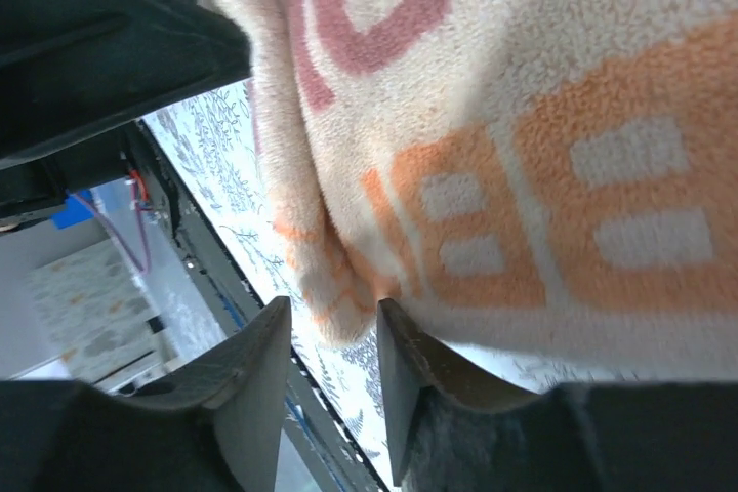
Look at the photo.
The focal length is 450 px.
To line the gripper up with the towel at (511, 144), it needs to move 0.032 metres to the right.
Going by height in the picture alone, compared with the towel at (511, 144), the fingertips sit lower.
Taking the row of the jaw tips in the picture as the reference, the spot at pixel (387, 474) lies below it.
